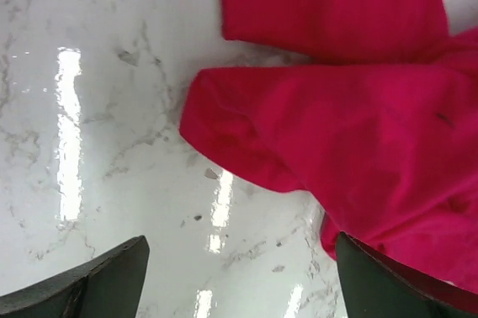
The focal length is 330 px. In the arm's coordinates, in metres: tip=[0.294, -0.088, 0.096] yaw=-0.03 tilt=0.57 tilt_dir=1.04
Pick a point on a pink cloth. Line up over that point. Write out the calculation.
Pink cloth: at (391, 129)
Where the gripper would land: (204, 185)
Offset right in the image ≈ 0.097 m
Offset up in the image ≈ 0.042 m
Image right, in the arm's axes = (cos(yaw), sin(yaw)) = (cos(-0.03), sin(-0.03)) = (1.000, -0.030)
Image up, in the arm's axes = (-sin(yaw), cos(yaw)) = (0.030, 1.000)
Move = offset right × image right + offset up × image up = 0.097 × (1.000, -0.030) + 0.042 × (0.030, 1.000) = (0.098, 0.039) m
Goal = tip + move = (0.294, -0.088) + (0.098, 0.039) = (0.392, -0.049) m
Length of the move = √(0.098² + 0.039²) = 0.105 m
Lined up to begin with (within 0.02 m)? 0.105 ≥ 0.02, so no
